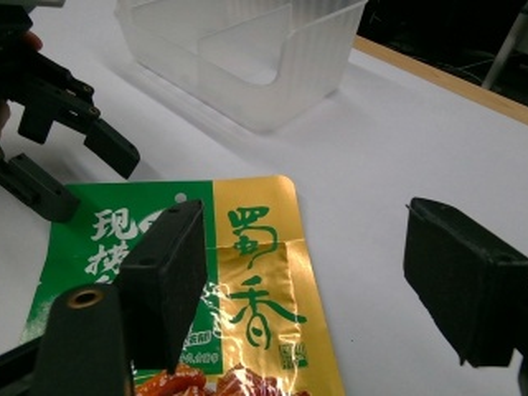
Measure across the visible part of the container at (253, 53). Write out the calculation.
Actual span ≈ 21.6 cm
Edge pixels: (142, 65), (345, 65)
Apparent span = 345 - 142 = 203 px
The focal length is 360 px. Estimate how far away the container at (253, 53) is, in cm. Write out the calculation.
Depth = focal length · actual span / apparent span = 360 · 21.6 / 203 = 38.3 cm
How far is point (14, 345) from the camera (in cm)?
19.3
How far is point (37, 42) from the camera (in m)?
0.240
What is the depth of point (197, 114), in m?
0.342
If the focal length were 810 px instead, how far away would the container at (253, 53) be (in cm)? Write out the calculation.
Depth = focal length · actual span / apparent span = 810 · 21.6 / 203 = 86.2 cm
